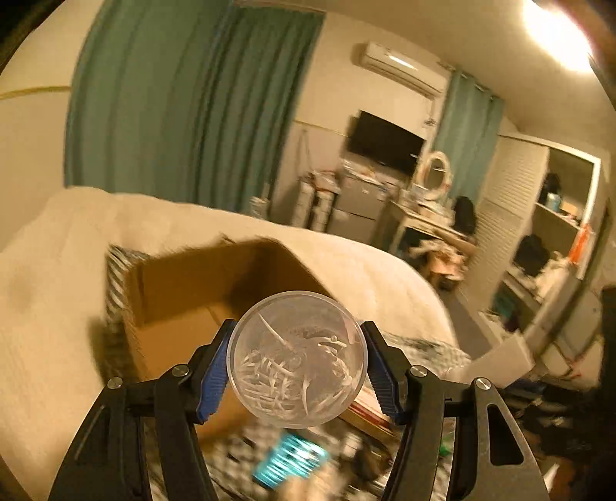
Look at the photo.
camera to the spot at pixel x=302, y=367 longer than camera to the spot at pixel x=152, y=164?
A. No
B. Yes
A
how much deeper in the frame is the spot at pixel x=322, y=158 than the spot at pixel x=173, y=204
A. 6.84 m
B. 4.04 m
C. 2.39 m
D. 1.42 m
D
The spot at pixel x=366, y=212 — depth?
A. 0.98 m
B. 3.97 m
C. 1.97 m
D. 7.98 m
C
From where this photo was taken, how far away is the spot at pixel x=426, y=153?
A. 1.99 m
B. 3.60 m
A
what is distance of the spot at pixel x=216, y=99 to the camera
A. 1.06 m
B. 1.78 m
B
